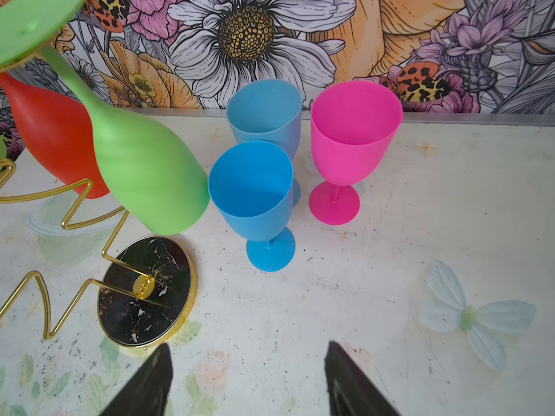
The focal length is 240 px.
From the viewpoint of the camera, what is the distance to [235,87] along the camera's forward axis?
1.658ft

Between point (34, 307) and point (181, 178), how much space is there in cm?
40.9

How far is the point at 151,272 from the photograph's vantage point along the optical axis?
34.8 cm

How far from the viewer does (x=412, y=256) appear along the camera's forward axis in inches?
13.66

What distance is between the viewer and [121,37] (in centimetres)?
45.3

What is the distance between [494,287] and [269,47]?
0.45 meters

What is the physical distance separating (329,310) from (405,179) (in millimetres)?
223

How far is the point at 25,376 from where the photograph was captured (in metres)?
0.31

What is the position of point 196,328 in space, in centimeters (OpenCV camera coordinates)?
(-11.6, 15.9, 32.5)

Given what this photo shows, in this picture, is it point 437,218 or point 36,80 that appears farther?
point 36,80

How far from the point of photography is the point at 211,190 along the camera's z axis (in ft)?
0.75

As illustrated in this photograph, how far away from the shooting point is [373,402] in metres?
0.07

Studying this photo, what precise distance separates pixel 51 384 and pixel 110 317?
4.92 inches

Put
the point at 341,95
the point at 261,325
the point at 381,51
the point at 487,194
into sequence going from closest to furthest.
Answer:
1. the point at 341,95
2. the point at 261,325
3. the point at 487,194
4. the point at 381,51

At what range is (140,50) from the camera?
470mm

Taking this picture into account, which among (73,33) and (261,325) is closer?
(261,325)

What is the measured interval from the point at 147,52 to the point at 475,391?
2.280 feet

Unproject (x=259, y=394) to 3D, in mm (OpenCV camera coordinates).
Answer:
(-23, 211, 286)

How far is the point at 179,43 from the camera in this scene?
0.45m

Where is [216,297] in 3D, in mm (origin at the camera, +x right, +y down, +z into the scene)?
(-90, 122, 342)

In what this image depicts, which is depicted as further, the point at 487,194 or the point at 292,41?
the point at 292,41

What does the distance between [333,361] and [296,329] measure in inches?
9.75

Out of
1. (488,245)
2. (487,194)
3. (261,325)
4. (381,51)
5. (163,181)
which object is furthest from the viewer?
(381,51)
